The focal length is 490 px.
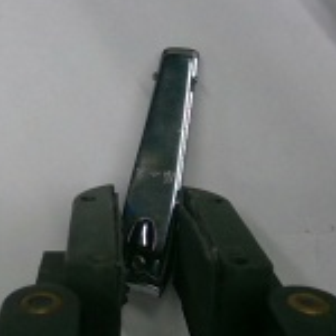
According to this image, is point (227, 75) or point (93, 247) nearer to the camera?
point (93, 247)

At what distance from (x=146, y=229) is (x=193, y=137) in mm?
35

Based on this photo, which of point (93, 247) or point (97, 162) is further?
point (97, 162)

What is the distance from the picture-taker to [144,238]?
0.292 ft

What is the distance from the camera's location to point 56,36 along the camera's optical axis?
0.393 feet

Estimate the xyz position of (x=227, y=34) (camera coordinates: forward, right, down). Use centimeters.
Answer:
(12.2, 1.4, -3.2)

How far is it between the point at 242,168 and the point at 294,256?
0.075ft

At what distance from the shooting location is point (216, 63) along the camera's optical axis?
120 mm

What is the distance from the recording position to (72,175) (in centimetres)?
11.4

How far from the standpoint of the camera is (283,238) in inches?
4.48

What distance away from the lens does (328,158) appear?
117 millimetres

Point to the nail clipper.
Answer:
(164, 160)

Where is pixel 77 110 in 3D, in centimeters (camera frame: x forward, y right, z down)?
(11.7, -2.2, -1.4)

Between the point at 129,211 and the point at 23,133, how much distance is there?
41 millimetres

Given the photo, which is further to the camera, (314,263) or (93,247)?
(314,263)

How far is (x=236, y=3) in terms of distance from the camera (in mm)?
123

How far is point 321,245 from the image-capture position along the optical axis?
0.114 m
